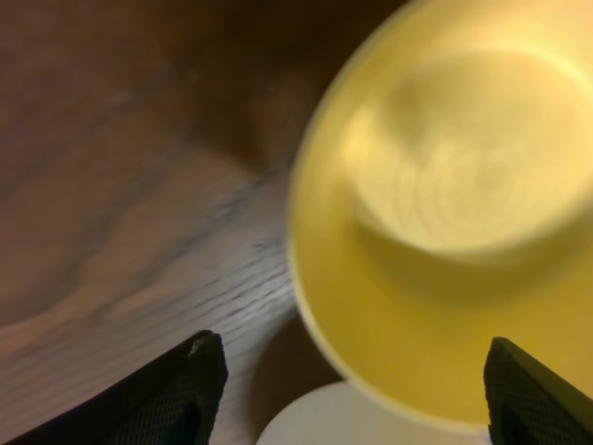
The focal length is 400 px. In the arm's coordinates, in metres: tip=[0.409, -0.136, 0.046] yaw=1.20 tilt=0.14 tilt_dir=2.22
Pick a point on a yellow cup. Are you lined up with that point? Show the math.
Yellow cup: pixel (519, 199)
Where the gripper would land: (343, 310)
Gap right in the picture ≈ 0.062 m
Gap up in the picture ≈ 0.027 m
Picture right, in the arm's axes = (cos(yaw), sin(yaw)) = (cos(1.20), sin(1.20)) = (0.362, 0.932)
Picture up, in the arm's axes = (-sin(yaw), cos(yaw)) = (-0.932, 0.362)
Move = gap right × picture right + gap up × picture up = 0.062 × (0.362, 0.932) + 0.027 × (-0.932, 0.362) = (-0.003, 0.068) m
Target = tip + move = (0.409, -0.136) + (-0.003, 0.068) = (0.406, -0.068) m
Length of the move = √((-0.003)² + 0.068²) = 0.068 m
Lined up (within 0.02 m)? 0.068 ≥ 0.02, so no
